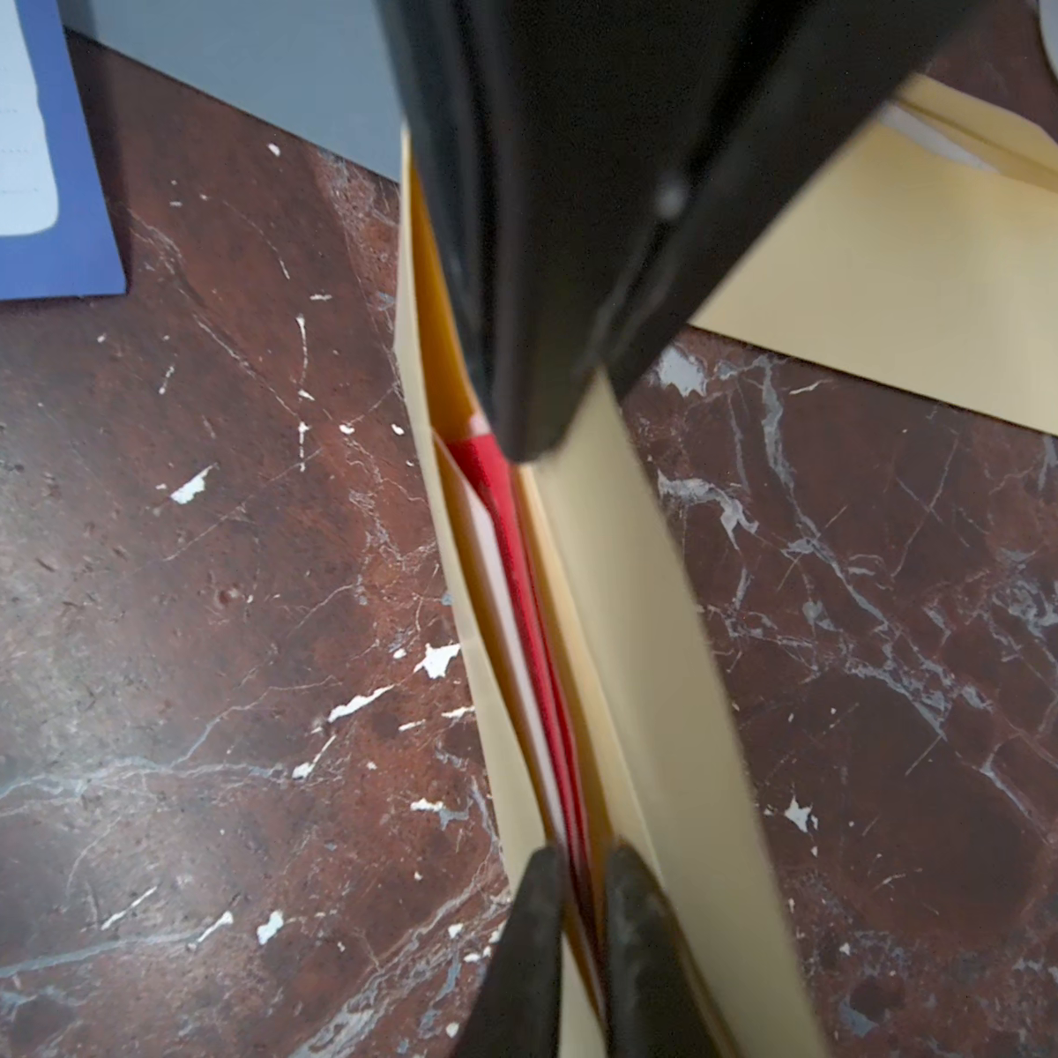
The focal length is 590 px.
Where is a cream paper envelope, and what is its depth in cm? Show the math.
Position in the image: (929, 273)
Edges: (895, 386), (981, 101)
Size in the image = √((981 − 895)² + (386 − 101)²) = 298 px
Real size ≈ 11.9 cm
Depth = focal length × real size / size in the image = 590 × 11.9 / 298 = 23.6 cm
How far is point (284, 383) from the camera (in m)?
0.175
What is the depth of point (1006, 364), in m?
0.254
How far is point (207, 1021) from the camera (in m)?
0.163
